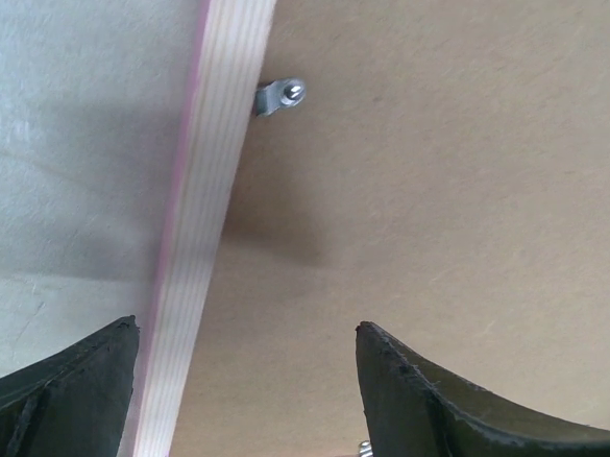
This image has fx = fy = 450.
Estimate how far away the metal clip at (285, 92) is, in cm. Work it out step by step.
Physical size ≈ 1.7 cm
Endpoints: (253, 104), (305, 86)
Size in pixels = √((305 - 253)² + (104 - 86)²) = 55 px
Depth = focal length × physical size / size in pixels = 450 × 1.7 / 55 = 13.9 cm
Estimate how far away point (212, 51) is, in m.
0.127
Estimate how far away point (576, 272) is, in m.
0.221
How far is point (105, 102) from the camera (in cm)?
12.9
